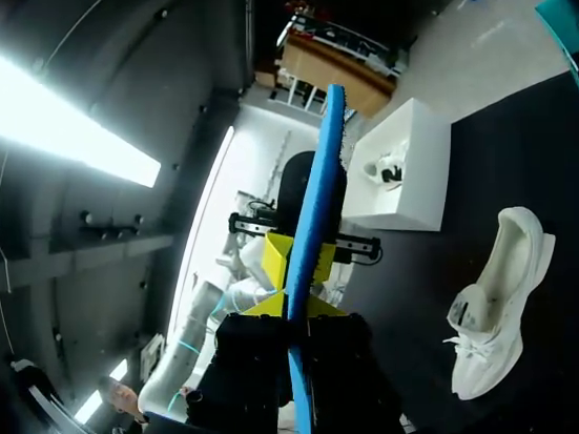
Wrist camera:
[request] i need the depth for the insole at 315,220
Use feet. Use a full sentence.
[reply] The z-distance from the camera to the insole at 315,220 is 0.3 ft.
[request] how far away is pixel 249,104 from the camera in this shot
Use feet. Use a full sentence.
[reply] In camera coordinates, pixel 249,104 has a depth of 15.4 ft.
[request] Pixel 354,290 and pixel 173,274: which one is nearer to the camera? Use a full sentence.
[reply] Looking at pixel 354,290 and pixel 173,274, the camera sits closer to pixel 354,290.
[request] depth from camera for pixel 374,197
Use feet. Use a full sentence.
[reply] The estimated depth of pixel 374,197 from the camera is 2.5 ft.
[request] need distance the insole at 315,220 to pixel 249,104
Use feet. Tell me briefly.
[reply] Straight-line distance, the insole at 315,220 to pixel 249,104: 17.7 ft.
